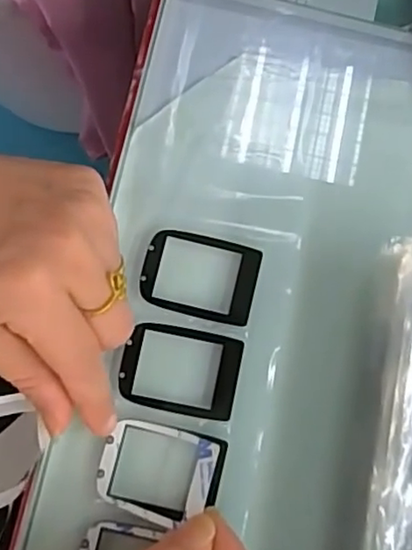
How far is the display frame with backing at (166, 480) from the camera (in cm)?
25.4
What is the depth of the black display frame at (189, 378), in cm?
27.0
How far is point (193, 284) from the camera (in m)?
0.275
